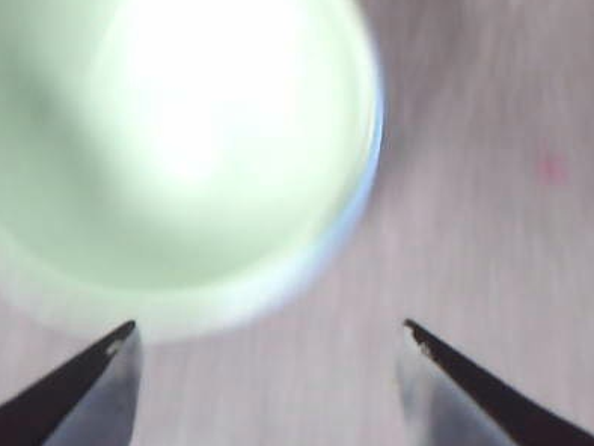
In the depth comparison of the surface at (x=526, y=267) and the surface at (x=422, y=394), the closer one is the surface at (x=422, y=394).
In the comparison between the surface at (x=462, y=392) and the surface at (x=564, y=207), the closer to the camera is the surface at (x=462, y=392).
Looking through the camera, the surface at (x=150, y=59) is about 271 millimetres away.
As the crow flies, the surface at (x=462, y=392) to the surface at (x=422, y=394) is 15 millimetres.
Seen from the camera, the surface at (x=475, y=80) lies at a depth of 259 millimetres.
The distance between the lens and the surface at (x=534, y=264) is 249 millimetres.
